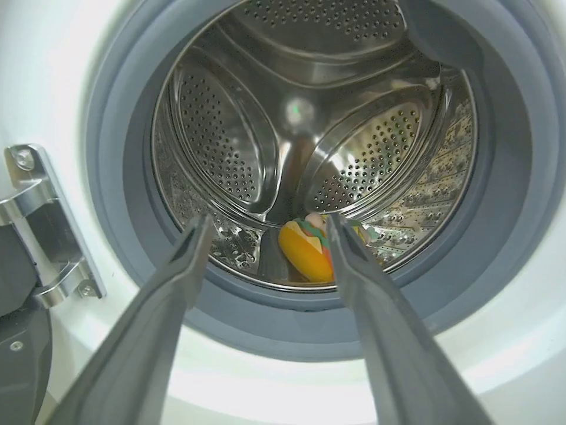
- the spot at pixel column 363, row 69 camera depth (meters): 0.51
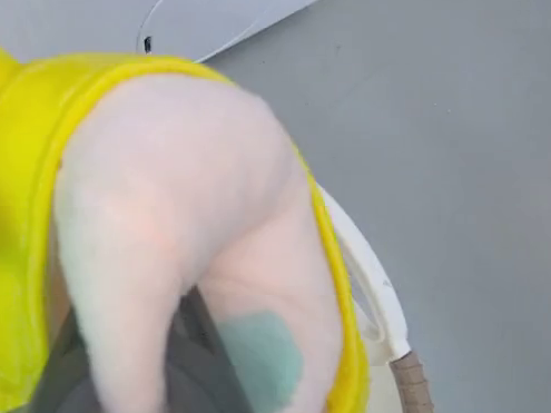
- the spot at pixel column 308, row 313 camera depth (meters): 0.10
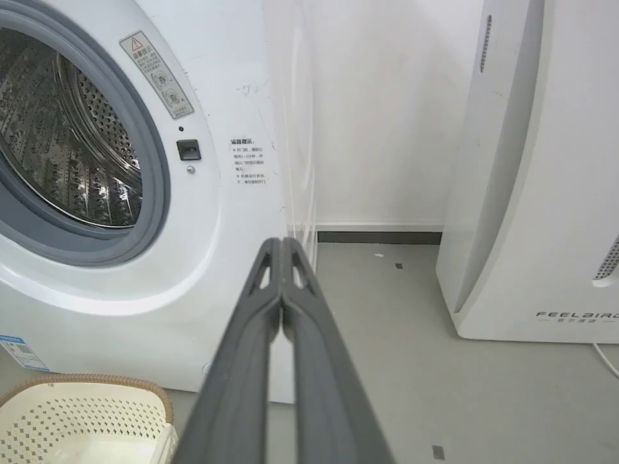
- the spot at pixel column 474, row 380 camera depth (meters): 0.61
